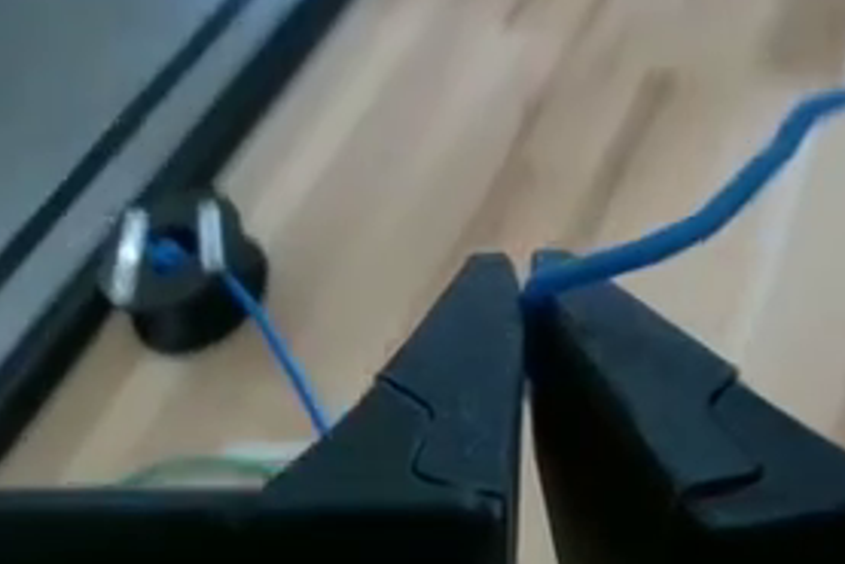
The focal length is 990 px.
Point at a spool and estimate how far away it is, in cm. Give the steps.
Location: (175, 297)
Edge pixels: (128, 315), (240, 220)
Apparent size = √((240 - 128)² + (315 - 220)²) = 147 px
Actual size ≈ 6.1 cm
Distance = focal length × actual size / apparent size = 990 × 6.1 / 147 = 41.1 cm
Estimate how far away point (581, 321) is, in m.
0.085
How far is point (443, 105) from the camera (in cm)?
49.3
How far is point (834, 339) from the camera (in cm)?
34.6
